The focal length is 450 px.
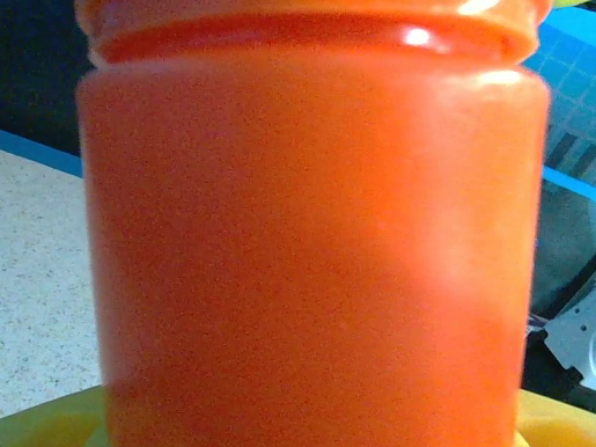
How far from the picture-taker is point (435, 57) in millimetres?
45

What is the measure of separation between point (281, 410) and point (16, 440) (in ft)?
0.136

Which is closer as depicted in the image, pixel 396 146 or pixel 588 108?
pixel 396 146

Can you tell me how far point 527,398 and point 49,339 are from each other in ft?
1.394

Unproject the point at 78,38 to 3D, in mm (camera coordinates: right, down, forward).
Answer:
(-292, -245, 598)

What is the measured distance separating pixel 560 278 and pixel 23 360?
0.770 m

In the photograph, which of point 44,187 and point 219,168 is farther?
point 44,187

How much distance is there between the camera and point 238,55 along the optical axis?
4.4 cm

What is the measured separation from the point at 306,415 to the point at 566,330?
0.440 metres

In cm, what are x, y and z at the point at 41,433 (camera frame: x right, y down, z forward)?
(-3.8, 3.1, 6.5)

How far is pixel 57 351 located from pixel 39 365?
0.020 m

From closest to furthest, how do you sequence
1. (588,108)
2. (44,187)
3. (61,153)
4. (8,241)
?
(8,241) → (44,187) → (588,108) → (61,153)

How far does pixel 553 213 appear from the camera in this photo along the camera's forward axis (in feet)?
2.272

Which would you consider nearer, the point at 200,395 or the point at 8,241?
the point at 200,395

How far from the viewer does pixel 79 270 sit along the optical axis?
48.2 cm

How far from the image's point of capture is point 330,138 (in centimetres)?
4.3

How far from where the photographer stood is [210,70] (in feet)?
0.145

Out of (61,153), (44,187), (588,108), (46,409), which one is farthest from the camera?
(61,153)

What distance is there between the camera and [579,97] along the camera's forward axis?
60.9 cm

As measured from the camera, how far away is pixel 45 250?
488mm

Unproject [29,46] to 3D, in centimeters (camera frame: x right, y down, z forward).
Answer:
(-36.1, -23.7, 60.5)

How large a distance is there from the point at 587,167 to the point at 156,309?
2.482 ft

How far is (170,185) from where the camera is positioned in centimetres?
4.6
